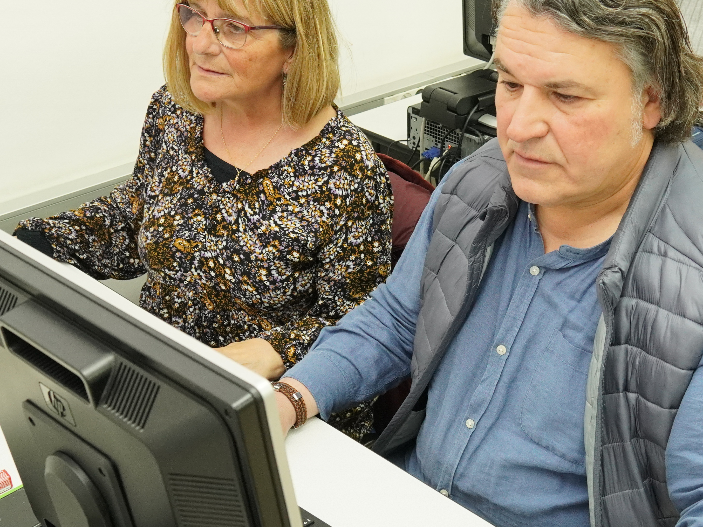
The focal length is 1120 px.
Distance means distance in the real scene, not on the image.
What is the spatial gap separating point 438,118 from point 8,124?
3.03ft

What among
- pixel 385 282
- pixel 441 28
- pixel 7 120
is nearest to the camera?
pixel 385 282

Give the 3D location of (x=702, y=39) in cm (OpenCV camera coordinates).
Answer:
(98, -63, 308)

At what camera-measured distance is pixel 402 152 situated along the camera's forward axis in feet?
8.28

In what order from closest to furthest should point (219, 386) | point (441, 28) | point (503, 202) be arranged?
point (219, 386)
point (503, 202)
point (441, 28)

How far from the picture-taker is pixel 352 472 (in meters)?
1.41

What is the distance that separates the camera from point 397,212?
1875mm

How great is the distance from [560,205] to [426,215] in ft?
0.94

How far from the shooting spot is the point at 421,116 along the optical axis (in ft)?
8.33

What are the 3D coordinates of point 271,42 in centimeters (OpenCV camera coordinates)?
(-12, -35, 181)

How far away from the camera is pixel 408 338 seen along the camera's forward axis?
5.26 feet

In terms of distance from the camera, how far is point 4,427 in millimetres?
1088

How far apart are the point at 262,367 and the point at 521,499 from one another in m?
0.48

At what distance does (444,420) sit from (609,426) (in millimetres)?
260

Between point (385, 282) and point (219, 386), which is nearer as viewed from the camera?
point (219, 386)

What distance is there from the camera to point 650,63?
1264 millimetres

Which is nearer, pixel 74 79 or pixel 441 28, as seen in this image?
pixel 74 79

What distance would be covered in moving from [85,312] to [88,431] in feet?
0.33

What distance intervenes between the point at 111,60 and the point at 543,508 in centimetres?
167

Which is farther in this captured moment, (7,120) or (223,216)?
(7,120)

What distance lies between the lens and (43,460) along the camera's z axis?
1.00 m

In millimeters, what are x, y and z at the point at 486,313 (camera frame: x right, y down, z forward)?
(177, 66, 1452)

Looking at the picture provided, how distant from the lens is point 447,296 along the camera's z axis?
1475mm
